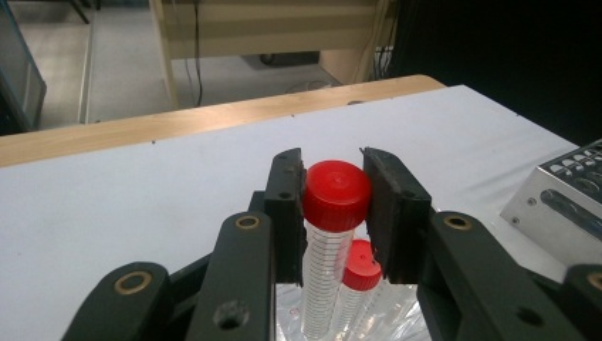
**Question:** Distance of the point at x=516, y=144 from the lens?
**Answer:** 0.47 m

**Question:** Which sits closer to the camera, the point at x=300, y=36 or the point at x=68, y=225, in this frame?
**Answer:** The point at x=68, y=225

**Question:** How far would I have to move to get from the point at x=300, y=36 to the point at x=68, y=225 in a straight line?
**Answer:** 1.56 m

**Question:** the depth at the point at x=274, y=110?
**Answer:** 0.52 m

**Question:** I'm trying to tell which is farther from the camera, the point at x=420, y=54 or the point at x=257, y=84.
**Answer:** The point at x=257, y=84

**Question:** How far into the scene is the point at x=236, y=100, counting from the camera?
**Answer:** 1.86 m

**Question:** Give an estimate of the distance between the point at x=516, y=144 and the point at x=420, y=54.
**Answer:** 1.05 m

